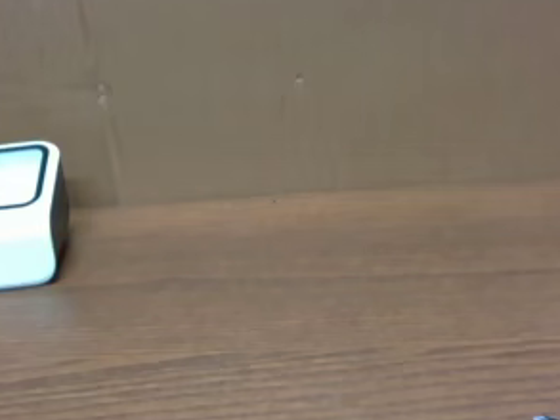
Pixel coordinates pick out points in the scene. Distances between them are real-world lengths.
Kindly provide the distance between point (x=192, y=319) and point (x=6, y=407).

5.5 in

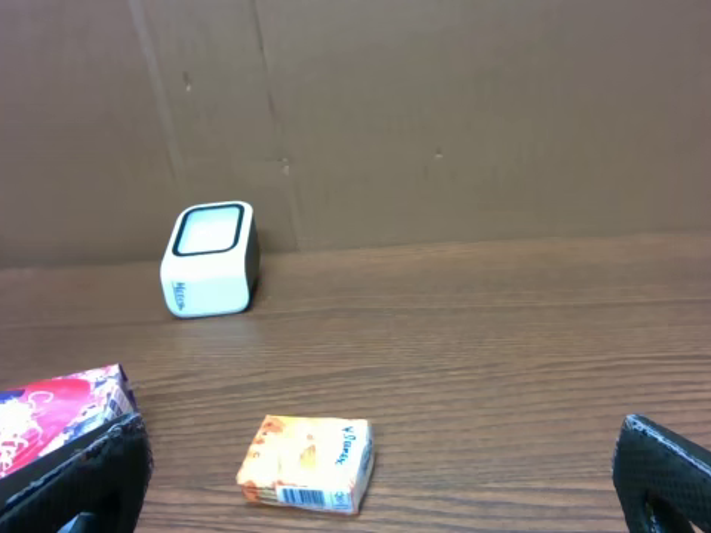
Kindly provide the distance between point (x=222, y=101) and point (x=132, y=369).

12.9 in

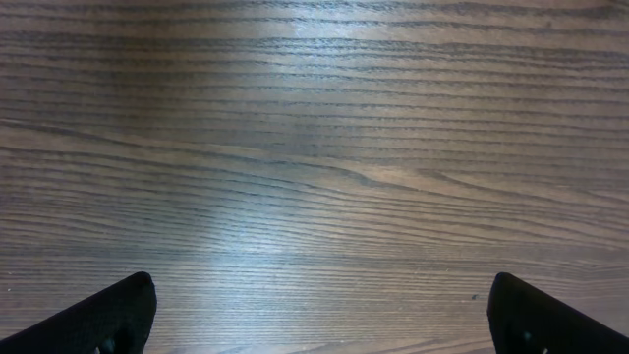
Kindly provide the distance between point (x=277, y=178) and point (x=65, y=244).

5.2 in

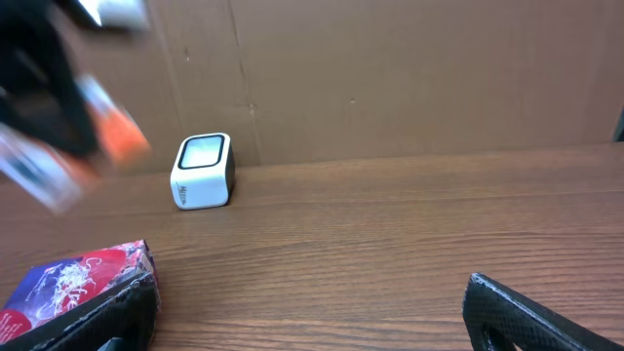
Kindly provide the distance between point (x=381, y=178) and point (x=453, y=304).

10.8 in

